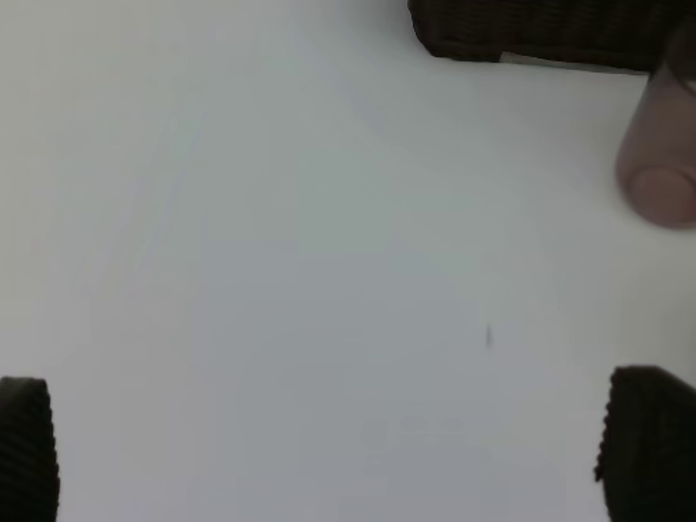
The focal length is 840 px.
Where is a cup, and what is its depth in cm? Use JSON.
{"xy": [681, 155], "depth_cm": 41.7}
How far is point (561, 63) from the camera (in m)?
0.53
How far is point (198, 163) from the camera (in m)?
0.48
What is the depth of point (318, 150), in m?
0.49
